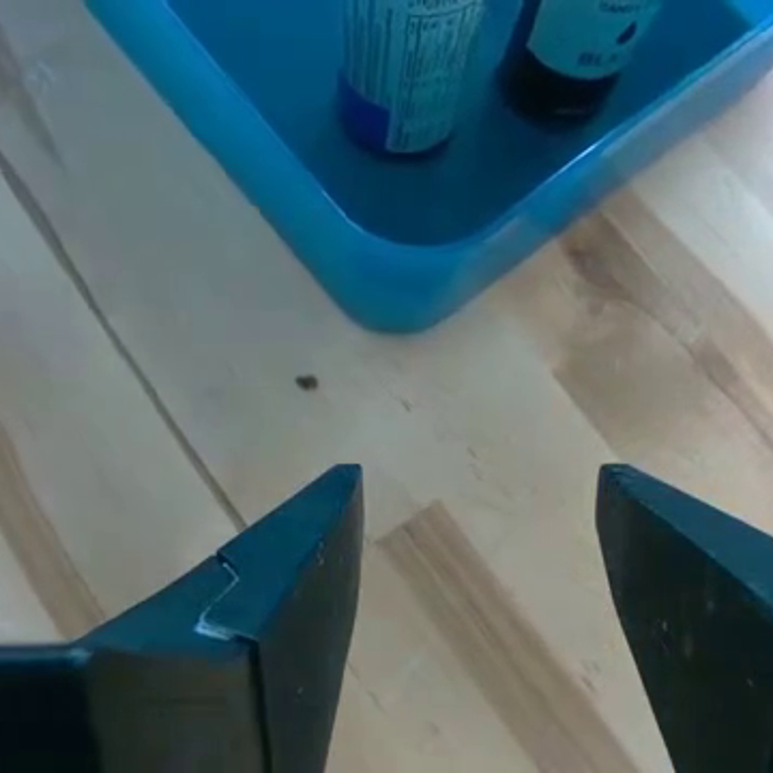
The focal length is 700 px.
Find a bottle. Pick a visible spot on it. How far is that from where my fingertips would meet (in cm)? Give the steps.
Where the fingertips would meet: pixel (498, 505), depth ~ 10.9 cm
Bottle: pixel (411, 35), depth ~ 15.0 cm
Ahead = object depth - fingertip depth = 15.0 - 10.9 = 4.1 cm
Right of the fingertips ~ -1.5 cm
Down from the fingertips ~ -9.5 cm
Total distance = sqrt(ahead**2 + right**2 + down**2) = sqrt(4.1**2 + (-1.5)**2 + (-9.5)**2) = 10.5 cm
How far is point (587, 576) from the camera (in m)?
0.17
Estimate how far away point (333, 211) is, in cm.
11.9
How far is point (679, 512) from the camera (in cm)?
8.5
